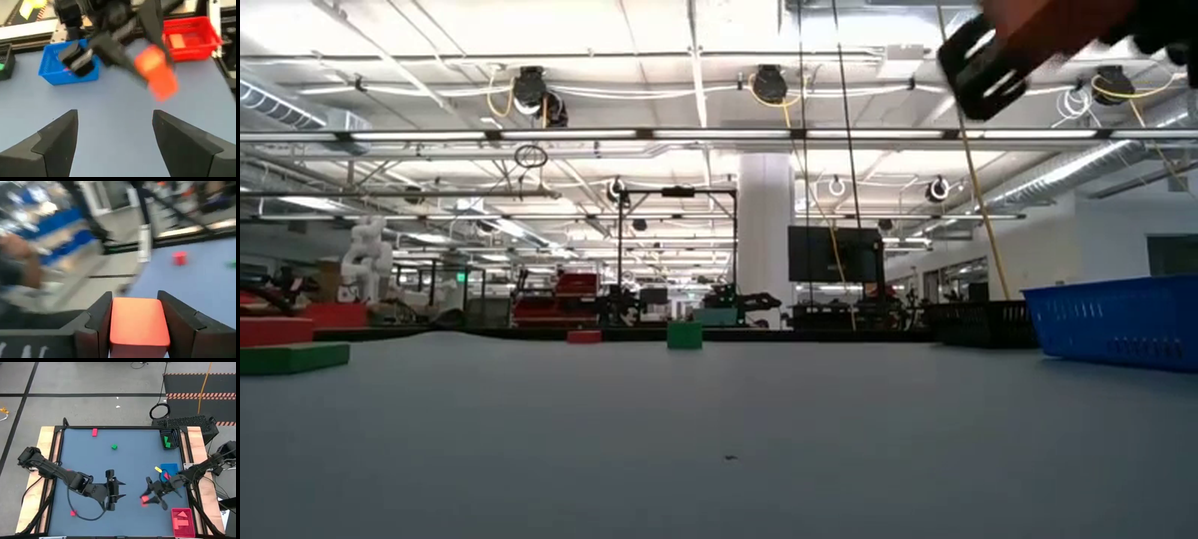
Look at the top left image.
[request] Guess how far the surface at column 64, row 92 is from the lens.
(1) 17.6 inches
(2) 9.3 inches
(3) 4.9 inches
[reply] 1
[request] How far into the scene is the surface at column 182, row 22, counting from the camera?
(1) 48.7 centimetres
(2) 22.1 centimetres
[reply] 1
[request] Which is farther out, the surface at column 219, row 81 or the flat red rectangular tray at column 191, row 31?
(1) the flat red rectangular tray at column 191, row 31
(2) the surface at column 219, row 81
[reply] 1
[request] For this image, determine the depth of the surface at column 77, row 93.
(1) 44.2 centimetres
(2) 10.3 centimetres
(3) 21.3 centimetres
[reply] 1
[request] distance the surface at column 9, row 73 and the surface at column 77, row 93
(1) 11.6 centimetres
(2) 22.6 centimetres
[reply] 2
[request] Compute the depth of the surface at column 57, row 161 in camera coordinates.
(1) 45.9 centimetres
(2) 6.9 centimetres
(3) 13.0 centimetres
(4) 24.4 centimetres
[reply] 2
